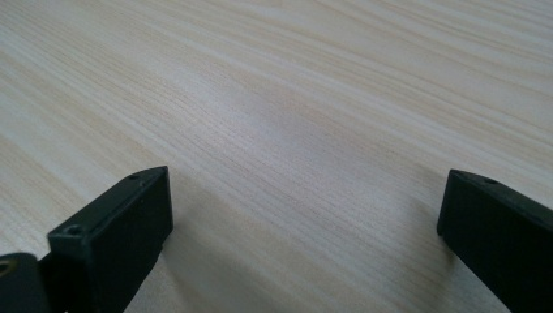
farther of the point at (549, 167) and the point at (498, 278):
the point at (549, 167)
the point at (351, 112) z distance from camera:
12.1 centimeters
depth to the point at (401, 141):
11.4 centimeters
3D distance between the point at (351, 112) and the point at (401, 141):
2.3 centimeters
